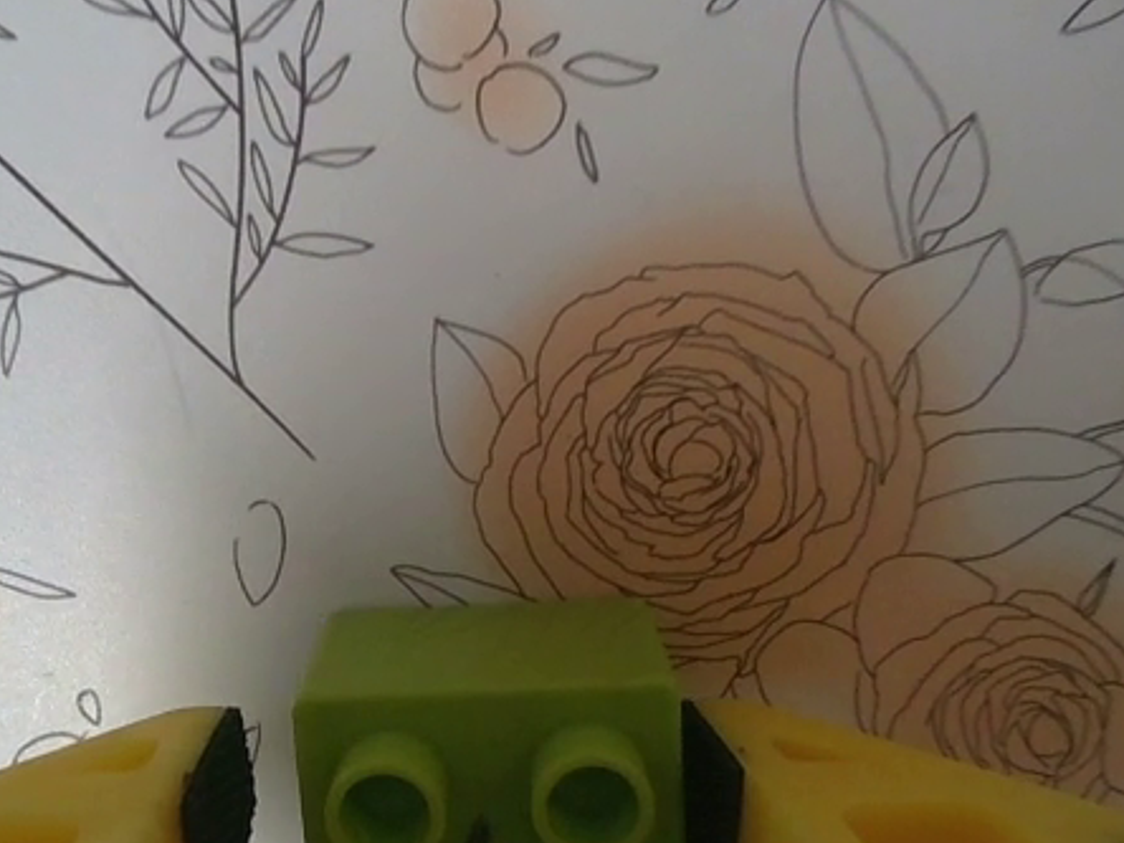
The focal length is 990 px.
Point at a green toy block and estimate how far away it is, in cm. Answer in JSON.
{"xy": [489, 780], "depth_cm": 7.9}
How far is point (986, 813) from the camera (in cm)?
6.9
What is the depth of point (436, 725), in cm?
7.9
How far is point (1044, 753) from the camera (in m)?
0.098
